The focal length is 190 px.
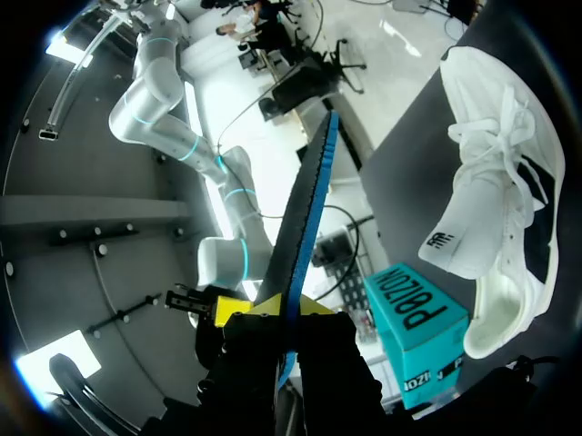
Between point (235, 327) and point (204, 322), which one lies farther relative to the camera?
point (204, 322)

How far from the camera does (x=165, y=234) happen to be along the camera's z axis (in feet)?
8.397

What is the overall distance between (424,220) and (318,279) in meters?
2.782

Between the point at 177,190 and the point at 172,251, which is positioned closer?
the point at 172,251

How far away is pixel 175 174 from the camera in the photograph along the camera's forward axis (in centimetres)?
304.6

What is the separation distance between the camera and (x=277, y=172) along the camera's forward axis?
3.131 metres

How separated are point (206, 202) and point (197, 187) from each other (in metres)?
0.334

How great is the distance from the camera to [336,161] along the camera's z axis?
300.7 centimetres

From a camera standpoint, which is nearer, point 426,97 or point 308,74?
point 426,97

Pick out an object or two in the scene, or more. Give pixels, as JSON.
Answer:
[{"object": "shoe", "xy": [496, 227]}, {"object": "insole", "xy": [305, 199]}]

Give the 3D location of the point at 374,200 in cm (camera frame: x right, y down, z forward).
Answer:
(32.6, -8.9, 70.7)

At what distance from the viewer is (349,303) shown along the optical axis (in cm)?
279.1

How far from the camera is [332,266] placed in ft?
9.089

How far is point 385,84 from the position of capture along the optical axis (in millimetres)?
1191

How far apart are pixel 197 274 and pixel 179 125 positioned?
312.2 cm

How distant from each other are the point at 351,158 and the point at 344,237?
4.368 feet

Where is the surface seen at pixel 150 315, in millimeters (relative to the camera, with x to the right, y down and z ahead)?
(-1759, 1158, 1707)

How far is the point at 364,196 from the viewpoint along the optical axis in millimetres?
2926
